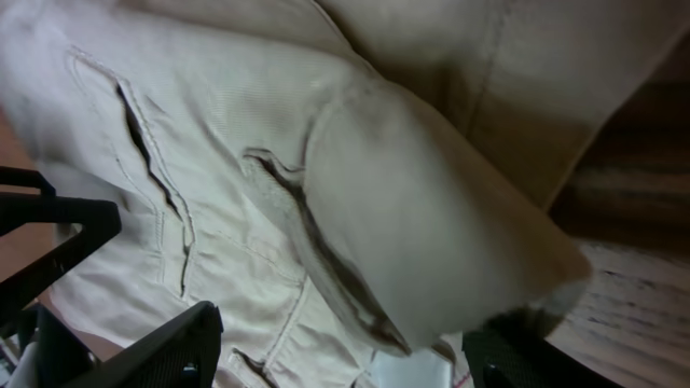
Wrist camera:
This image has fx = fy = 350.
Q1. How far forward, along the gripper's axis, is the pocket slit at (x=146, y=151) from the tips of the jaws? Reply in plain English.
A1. Approx. 2.8 in.

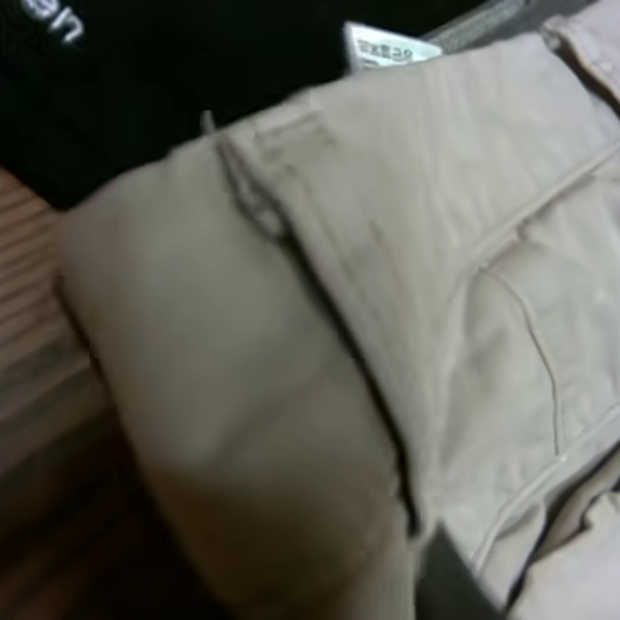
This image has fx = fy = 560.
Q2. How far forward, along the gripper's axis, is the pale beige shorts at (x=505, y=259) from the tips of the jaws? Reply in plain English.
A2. Approx. 2.6 in.

